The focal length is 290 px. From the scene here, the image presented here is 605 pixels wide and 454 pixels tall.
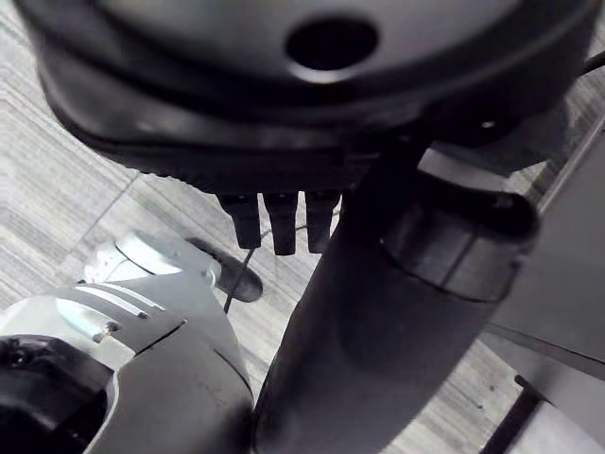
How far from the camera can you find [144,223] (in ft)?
1.910

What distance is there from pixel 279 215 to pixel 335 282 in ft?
0.257

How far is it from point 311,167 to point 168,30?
3.9 cm

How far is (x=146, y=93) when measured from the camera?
54 mm

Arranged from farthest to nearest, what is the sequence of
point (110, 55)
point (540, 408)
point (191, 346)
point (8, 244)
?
point (540, 408), point (8, 244), point (191, 346), point (110, 55)

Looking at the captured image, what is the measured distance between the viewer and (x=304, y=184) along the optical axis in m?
0.086

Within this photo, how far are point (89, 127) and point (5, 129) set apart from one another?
739mm

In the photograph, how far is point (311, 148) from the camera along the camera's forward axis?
63mm

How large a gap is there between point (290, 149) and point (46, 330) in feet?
0.515

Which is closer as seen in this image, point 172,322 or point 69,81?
point 69,81

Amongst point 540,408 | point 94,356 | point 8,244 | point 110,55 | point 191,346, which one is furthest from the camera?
point 540,408

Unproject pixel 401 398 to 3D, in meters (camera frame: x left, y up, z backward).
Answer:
(-0.019, -0.036, -0.065)

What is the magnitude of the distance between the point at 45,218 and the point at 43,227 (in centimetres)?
2.0

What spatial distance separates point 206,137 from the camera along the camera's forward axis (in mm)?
62

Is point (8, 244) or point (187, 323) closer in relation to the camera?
point (187, 323)

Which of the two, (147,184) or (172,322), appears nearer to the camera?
(172,322)

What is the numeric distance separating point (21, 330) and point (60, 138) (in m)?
0.591

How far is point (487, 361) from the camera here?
2.465ft

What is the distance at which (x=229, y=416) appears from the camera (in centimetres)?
12.4

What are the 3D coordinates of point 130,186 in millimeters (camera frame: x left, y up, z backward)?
(370, 106, -571)

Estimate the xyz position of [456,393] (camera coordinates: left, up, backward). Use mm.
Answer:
(-366, -402, -747)

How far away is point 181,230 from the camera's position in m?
0.591

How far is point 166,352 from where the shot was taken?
5.38 inches
